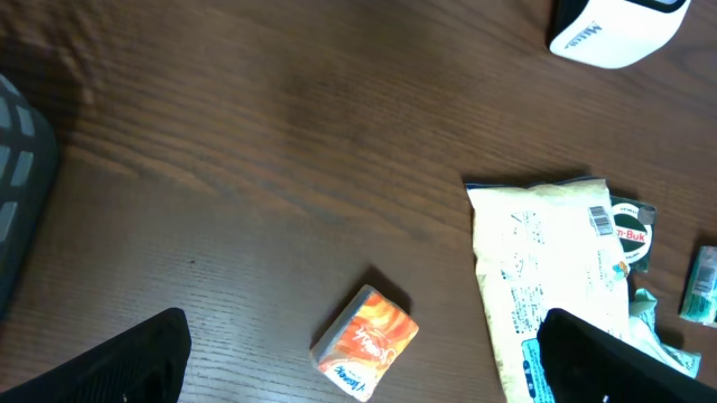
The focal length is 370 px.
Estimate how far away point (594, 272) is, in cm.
29.2
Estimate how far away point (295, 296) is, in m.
0.295
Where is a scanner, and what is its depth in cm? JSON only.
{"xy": [615, 27], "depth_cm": 29.5}
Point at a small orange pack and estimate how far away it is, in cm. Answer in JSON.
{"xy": [366, 343], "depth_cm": 27.5}
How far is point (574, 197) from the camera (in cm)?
30.1
